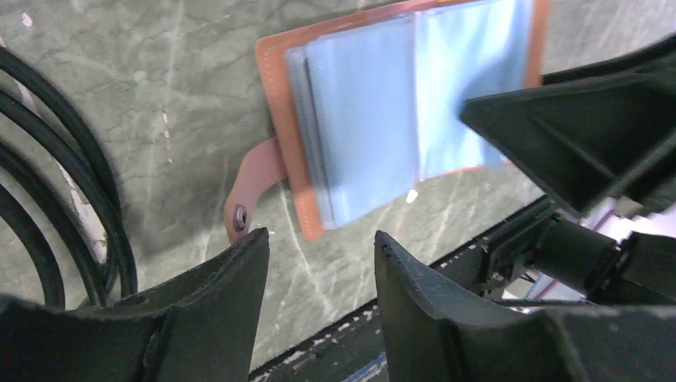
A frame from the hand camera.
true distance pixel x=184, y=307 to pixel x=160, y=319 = 0.01 meters
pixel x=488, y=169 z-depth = 0.28 meters
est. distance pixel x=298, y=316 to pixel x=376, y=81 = 0.15 meters
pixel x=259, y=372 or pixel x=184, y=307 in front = pixel x=184, y=307
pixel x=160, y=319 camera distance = 0.06 meters
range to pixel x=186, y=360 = 0.07 meters
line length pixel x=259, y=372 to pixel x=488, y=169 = 0.22 meters
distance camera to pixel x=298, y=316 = 0.22 meters
